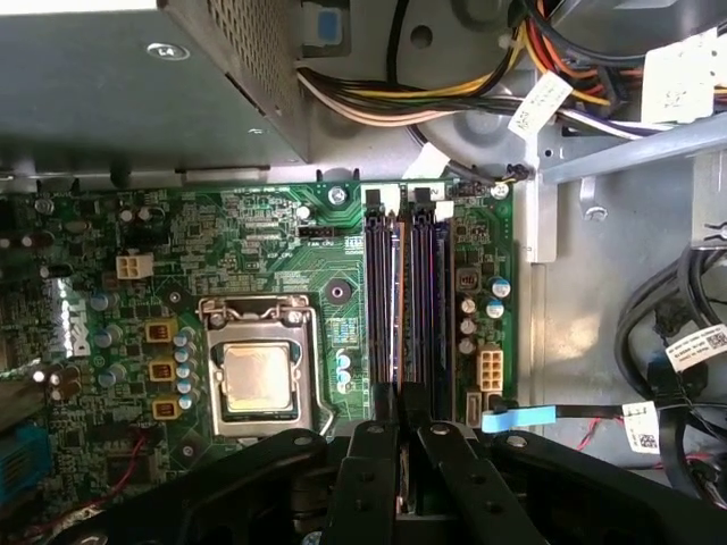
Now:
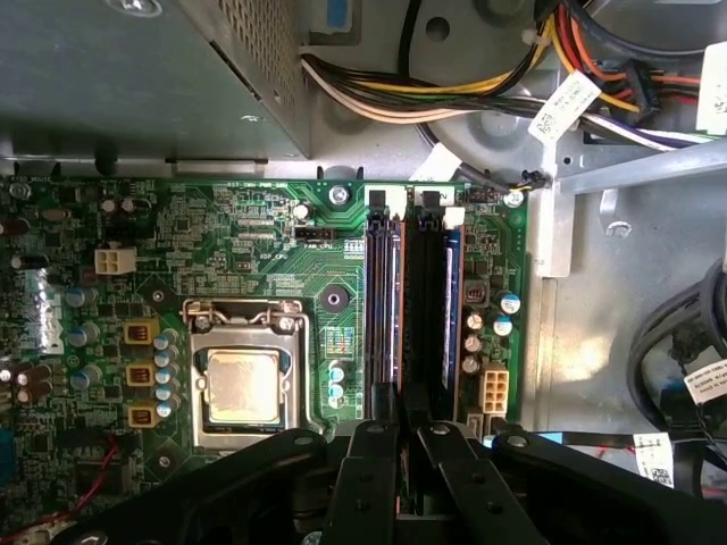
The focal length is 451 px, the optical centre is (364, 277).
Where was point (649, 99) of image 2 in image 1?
[618, 93]
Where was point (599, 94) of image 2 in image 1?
[571, 91]
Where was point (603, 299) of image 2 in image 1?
[590, 280]
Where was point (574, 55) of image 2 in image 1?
[545, 57]
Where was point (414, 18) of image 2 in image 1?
[399, 28]
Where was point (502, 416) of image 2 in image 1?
[499, 393]
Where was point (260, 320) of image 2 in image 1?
[270, 315]
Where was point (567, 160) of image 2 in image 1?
[548, 153]
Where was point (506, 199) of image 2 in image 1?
[492, 191]
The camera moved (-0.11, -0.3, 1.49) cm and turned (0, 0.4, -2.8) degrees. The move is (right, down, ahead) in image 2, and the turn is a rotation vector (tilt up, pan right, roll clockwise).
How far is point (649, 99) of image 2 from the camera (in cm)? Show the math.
Match in image 1: (618, 93)
Lens distortion: small
With the camera's turn undone = (618, 93) rotated by (0, -0.4, 2.8) degrees = (623, 106)
Shift in x = 623 - 649 = -26 px
Pixels from centre = 623 - 364 = 259 px
Depth = (focal length * move right - pixels from centre * move ahead) / shift = (451 * (-0.11) - 259 * 1.49) / (-26) = (-49.61 - 385.91) / (-26) = -435.52 / (-26) = 16.8 cm
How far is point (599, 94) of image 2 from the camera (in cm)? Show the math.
Match in image 1: (571, 91)
Lens distortion: small
With the camera's turn undone = (571, 91) rotated by (0, -0.4, 2.8) degrees = (576, 102)
Shift in x = 576 - 599 = -23 px
Pixels from centre = 576 - 364 = 212 px
Depth = (focal length * move right - pixels from centre * move ahead) / shift = (451 * (-0.11) - 212 * 1.49) / (-23) = (-49.61 - 315.88) / (-23) = -365.49 / (-23) = 15.9 cm
